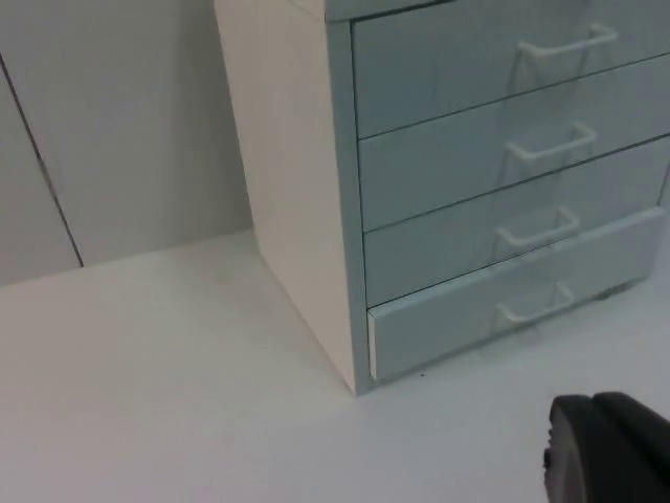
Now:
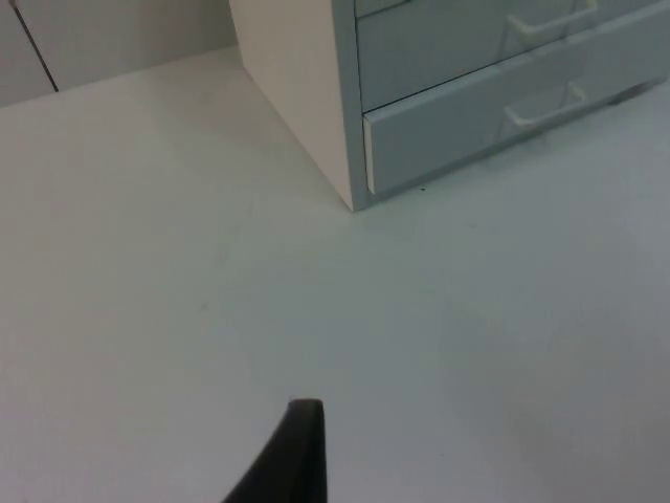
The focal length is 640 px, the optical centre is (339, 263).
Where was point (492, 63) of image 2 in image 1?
[485, 266]
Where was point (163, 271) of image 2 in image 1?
[169, 452]
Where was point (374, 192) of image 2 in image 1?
[376, 378]
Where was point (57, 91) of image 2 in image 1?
[82, 266]
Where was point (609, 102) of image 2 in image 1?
[596, 297]
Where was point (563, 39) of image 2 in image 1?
[549, 246]
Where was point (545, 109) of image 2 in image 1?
[536, 305]
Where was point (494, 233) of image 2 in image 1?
[492, 423]
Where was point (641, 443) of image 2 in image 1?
out of view
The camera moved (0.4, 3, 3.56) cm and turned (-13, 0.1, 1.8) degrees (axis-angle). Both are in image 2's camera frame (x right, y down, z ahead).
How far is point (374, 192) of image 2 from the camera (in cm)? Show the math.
In image 1: (376, 378)
Lens distortion: small
Without the rotation = (376, 378) rotated by (13, -0.1, -1.8) degrees = (376, 230)
Parallax in y = 230 - 192 = 38 px
Pixels from centre = 230 - 263 = -33 px
Depth = (focal length * move down - pixels from centre * move ahead) / parallax = (640 * 3 - (-33) * 3.56) / 38 = (1920 - (-117.48)) / 38 = 2037.48 / 38 = 53.6 cm
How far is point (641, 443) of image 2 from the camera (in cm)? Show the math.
In image 1: out of view, so can't triangulate
Depth by eye: about 40.3 cm
